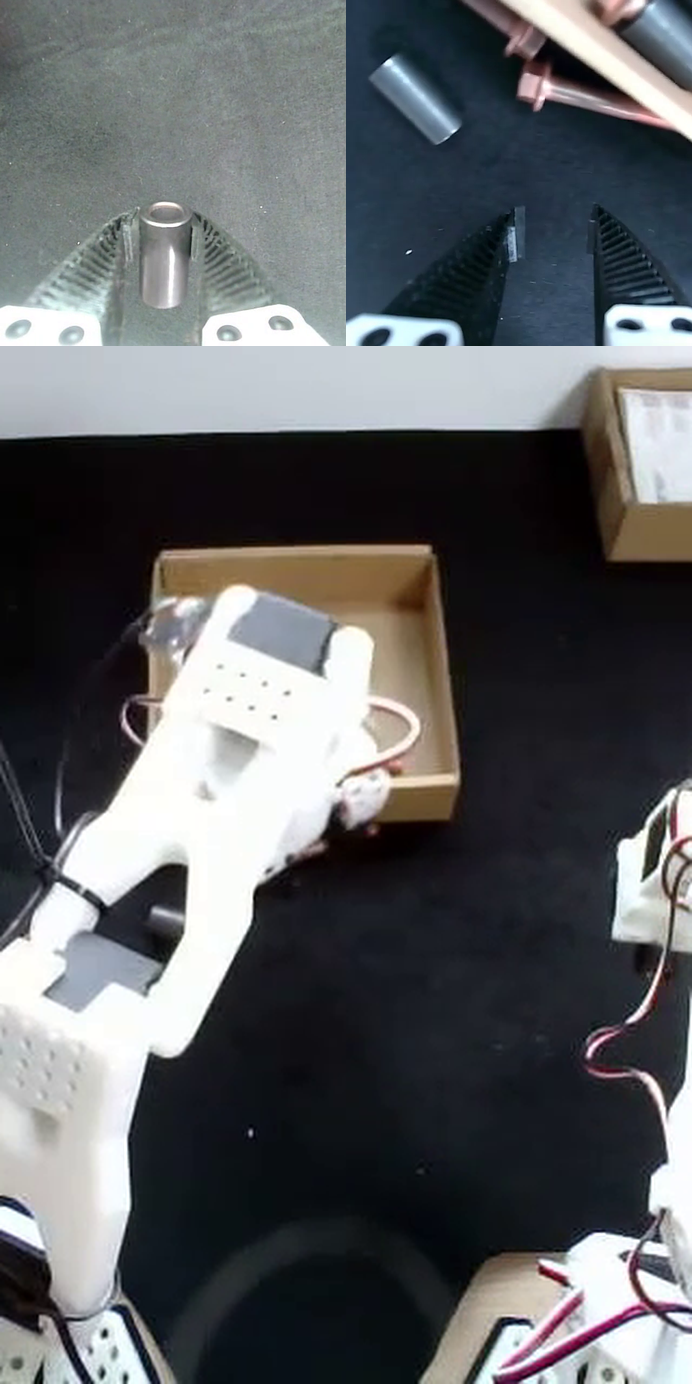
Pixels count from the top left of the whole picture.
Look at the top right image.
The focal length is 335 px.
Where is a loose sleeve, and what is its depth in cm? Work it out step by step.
Location: (415, 99)
Opposite edges: (403, 113), (432, 84)
Size in pixels = √((432 - 403)² + (113 - 84)²) = 41 px
Actual size ≈ 1.7 cm
Distance = focal length · actual size / size in pixels = 335 · 1.7 / 41 = 13.9 cm
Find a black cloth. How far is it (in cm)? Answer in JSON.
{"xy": [565, 170], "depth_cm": 15.1}
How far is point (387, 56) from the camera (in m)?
0.139
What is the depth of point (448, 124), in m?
0.141
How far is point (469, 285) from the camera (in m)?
0.091
